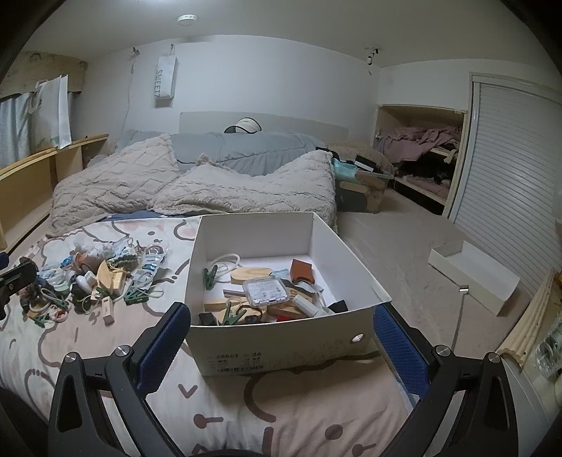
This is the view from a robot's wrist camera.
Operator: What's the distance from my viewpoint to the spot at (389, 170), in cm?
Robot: The depth is 124 centimeters.
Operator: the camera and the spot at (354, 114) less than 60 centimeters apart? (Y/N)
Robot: N.
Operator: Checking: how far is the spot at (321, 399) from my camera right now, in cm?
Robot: The spot at (321, 399) sits about 23 centimeters away.
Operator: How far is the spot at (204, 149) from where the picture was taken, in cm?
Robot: That's 96 centimeters.
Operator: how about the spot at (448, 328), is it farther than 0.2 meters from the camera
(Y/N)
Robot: Y.
